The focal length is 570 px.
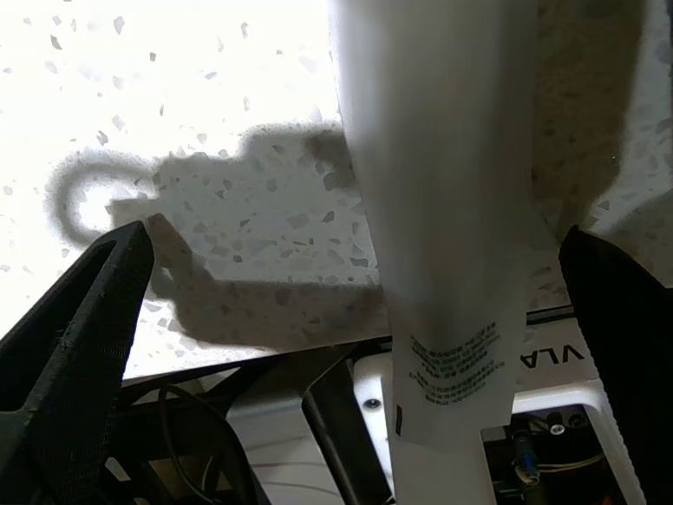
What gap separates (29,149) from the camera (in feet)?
0.400

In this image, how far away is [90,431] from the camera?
92 millimetres

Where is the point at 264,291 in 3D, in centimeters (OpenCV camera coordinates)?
(-1.8, 1.0, 14.1)

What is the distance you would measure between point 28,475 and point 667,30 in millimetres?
128

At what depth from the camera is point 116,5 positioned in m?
0.106

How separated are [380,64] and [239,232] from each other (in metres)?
0.051

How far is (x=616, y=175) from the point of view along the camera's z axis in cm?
12.2

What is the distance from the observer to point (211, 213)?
129 mm

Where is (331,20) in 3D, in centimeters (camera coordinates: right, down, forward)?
(-0.1, -4.3, 10.6)

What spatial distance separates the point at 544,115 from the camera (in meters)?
0.115

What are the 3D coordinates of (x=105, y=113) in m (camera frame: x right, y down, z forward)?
(-0.049, -0.029, 0.117)

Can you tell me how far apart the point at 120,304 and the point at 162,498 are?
36.6 cm

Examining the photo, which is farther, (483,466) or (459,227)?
(483,466)

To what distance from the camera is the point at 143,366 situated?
15.6cm

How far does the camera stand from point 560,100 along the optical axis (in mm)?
113

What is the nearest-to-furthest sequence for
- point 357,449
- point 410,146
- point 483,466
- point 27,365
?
point 27,365, point 410,146, point 483,466, point 357,449

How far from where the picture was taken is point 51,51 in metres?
0.111

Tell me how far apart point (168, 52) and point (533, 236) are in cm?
8.7

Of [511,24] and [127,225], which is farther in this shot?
[127,225]

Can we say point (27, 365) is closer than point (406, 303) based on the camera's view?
Yes

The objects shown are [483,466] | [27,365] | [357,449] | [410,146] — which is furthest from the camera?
[357,449]

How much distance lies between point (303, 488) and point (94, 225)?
0.307m
